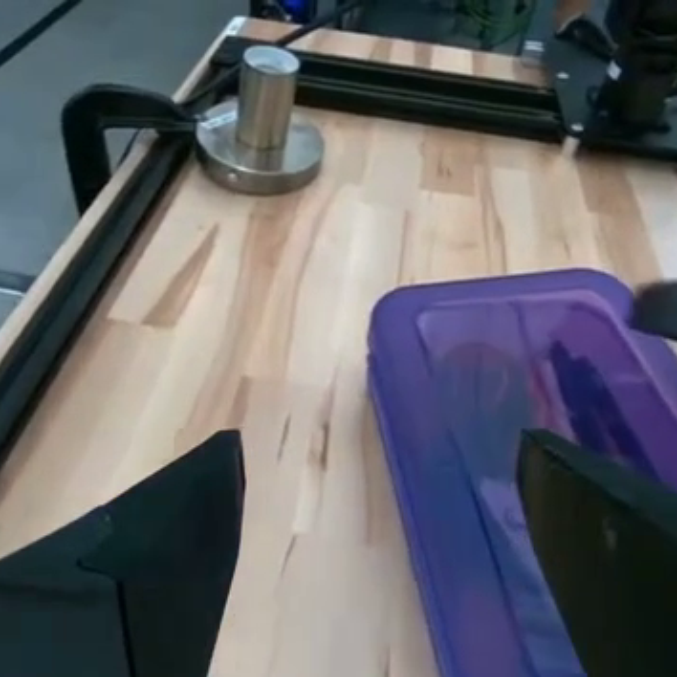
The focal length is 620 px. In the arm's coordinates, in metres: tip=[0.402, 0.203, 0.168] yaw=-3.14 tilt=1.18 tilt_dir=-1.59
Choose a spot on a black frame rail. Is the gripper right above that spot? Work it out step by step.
Black frame rail: at (0, 442)
Going straight down, the gripper lands: below the image
Gap right in the image ≈ -0.159 m
Gap up in the image ≈ 0.115 m
Image right, in the arm's axes = (cos(yaw), sin(yaw)) = (cos(-3.14), sin(-3.14)) = (-1.000, -0.002)
Image up, in the arm's axes = (-sin(yaw), cos(yaw)) = (0.002, -1.000)
Move = gap right × image right + gap up × image up = -0.159 × (-1.000, -0.002) + 0.115 × (0.002, -1.000) = (0.159, -0.115) m
Target = tip + move = (0.402, 0.203) + (0.159, -0.115) = (0.561, 0.088) m
Distance to move = √(0.159² + (-0.115)²) = 0.196 m
Lined up (within 0.02 m)? 0.196 ≥ 0.02, so no
